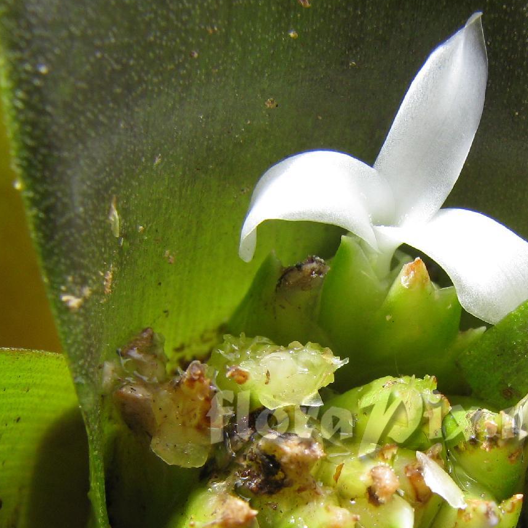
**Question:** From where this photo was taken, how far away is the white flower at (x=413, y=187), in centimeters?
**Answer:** 9.1 cm

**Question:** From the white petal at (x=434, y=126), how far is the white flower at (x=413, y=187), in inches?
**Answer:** 0.2 in

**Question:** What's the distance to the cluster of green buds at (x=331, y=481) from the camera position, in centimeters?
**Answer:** 8.5 cm

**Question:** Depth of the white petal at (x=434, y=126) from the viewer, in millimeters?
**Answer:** 90 mm

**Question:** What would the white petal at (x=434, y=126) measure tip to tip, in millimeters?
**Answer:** 17 mm

